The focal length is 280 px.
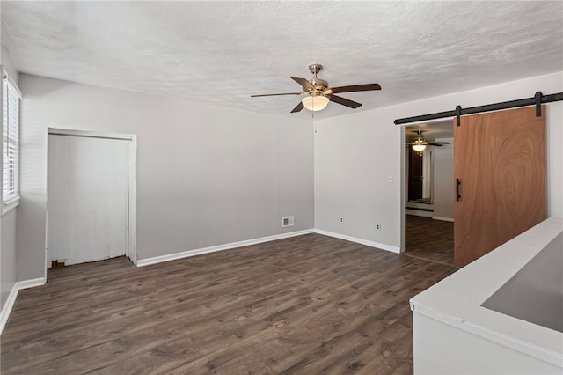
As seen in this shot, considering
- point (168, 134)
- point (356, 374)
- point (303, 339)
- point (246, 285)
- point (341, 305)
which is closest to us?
point (356, 374)

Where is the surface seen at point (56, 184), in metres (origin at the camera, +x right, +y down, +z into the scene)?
(-3.27, -0.04, 4.08)

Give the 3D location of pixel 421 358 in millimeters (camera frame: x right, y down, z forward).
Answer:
(508, 620, 1016)

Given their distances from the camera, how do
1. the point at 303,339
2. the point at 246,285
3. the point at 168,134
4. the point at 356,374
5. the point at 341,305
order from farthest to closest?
the point at 168,134 > the point at 246,285 > the point at 341,305 > the point at 303,339 > the point at 356,374

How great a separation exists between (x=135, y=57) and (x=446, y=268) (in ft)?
15.5

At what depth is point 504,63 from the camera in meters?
3.01

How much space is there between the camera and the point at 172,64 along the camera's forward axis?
9.95 feet

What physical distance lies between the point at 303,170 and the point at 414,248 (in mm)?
2672

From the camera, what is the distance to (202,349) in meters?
2.18

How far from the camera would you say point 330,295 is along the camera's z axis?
3.13 meters

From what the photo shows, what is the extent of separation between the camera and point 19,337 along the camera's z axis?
7.70 feet

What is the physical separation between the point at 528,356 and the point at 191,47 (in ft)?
9.76

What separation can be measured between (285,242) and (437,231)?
3.86 meters

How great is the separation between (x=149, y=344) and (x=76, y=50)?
9.10 ft

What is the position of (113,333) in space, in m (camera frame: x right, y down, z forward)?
(-1.45, 1.26, 2.42)

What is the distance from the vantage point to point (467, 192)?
398cm

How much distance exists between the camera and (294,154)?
598 cm

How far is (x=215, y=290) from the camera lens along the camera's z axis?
10.8 feet

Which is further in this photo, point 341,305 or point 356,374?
point 341,305

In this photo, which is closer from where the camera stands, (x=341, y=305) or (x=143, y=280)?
(x=341, y=305)

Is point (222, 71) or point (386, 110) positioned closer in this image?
point (222, 71)

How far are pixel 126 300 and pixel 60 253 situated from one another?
76.9 inches

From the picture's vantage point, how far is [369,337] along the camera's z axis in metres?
2.32
